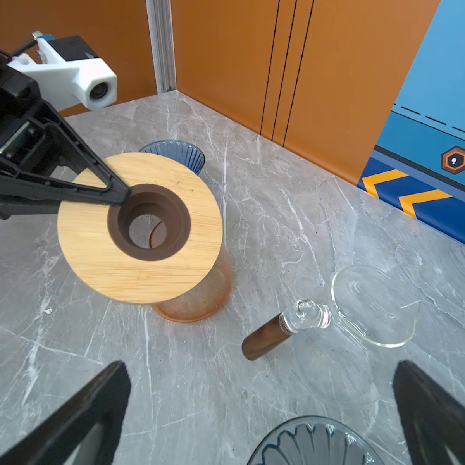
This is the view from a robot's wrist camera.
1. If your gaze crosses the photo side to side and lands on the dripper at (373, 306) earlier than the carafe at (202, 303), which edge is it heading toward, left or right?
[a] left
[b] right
[a] left
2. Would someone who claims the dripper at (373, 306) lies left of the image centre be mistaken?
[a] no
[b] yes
[b] yes
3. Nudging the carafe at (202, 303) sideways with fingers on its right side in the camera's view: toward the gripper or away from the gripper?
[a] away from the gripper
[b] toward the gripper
[a] away from the gripper
